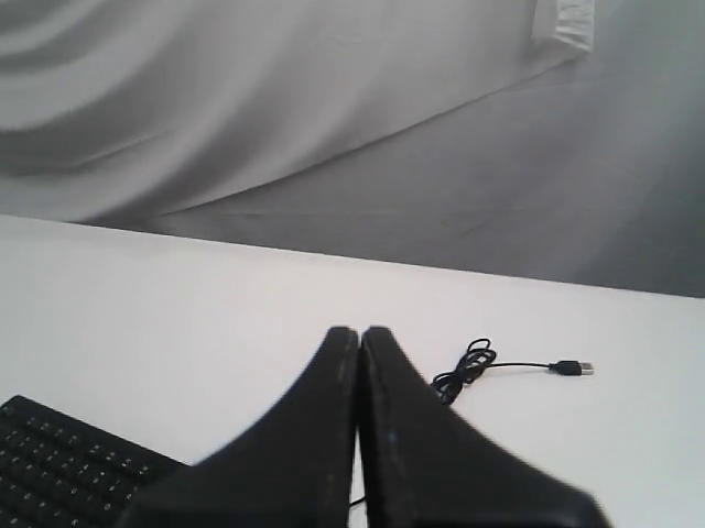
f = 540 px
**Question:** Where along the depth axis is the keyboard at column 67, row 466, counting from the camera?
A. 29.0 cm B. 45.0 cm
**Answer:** B. 45.0 cm

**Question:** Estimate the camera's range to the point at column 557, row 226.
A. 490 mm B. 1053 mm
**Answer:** B. 1053 mm

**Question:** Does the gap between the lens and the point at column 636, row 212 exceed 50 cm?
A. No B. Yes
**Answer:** B. Yes

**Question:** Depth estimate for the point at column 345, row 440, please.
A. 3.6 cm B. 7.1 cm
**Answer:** B. 7.1 cm

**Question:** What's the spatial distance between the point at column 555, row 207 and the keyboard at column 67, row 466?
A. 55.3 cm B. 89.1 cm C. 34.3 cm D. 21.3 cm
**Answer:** B. 89.1 cm

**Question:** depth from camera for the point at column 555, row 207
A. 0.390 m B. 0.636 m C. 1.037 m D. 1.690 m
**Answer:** C. 1.037 m

